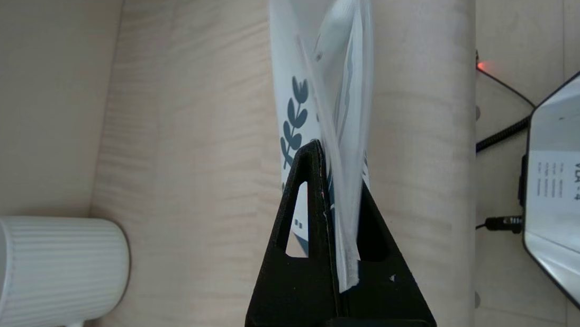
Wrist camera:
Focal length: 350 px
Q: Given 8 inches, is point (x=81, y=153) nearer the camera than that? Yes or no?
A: no
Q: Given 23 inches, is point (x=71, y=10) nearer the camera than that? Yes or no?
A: yes
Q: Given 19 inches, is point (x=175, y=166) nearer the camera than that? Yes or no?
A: yes
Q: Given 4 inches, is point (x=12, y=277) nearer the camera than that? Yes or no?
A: no
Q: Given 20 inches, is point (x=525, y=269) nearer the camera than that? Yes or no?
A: no
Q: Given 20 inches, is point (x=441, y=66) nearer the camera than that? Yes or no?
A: yes
